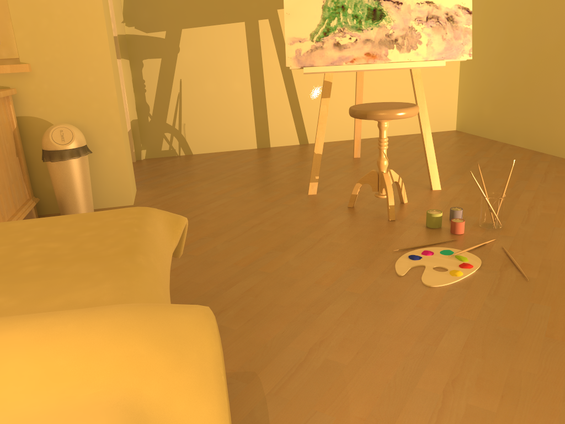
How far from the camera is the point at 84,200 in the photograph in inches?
103

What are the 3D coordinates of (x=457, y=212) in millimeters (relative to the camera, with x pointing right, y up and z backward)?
(851, -1, -2377)

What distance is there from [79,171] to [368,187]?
1.68 meters

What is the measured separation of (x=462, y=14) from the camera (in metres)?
2.74

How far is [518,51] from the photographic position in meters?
3.85

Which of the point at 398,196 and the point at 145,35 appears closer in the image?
the point at 398,196

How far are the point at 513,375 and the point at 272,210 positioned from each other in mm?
1641

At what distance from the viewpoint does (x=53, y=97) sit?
2679 mm

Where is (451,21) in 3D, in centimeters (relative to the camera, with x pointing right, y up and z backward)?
(95, 107, -275)

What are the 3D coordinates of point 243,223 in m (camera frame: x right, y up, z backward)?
(-0.20, -0.06, -2.53)

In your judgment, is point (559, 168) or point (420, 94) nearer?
point (420, 94)

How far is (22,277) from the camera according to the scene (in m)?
1.01

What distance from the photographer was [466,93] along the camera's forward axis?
459 cm

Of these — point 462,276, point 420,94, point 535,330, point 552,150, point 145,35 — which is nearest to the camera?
point 535,330

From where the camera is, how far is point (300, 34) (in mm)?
2791

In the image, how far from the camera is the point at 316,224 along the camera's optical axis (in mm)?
2460

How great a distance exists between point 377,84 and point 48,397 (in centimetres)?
429

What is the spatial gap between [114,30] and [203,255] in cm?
250

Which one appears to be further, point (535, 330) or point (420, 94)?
point (420, 94)

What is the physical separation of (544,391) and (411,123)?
3.76 meters

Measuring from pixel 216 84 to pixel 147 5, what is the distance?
81 cm

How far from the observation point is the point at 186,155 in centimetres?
429

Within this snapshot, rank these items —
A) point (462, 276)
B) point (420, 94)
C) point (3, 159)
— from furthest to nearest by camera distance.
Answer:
point (420, 94), point (3, 159), point (462, 276)
